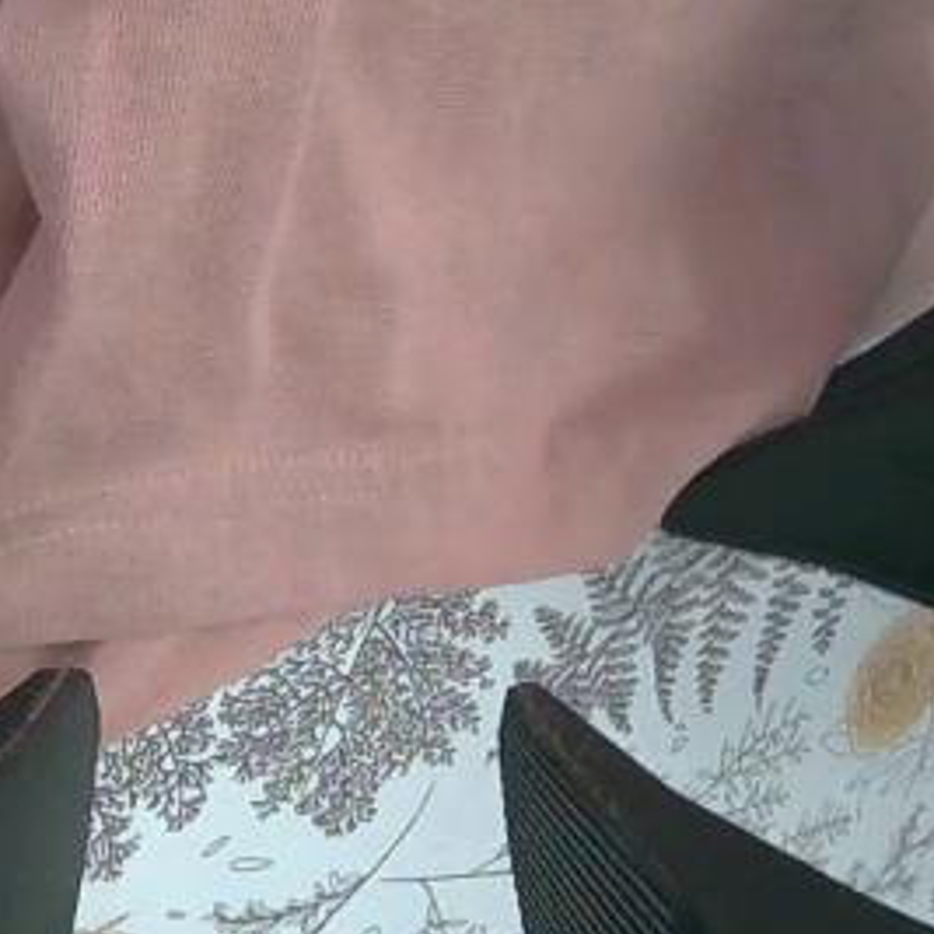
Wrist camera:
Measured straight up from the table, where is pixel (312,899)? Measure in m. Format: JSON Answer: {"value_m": 0.000}
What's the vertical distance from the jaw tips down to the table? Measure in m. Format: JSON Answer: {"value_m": 0.069}
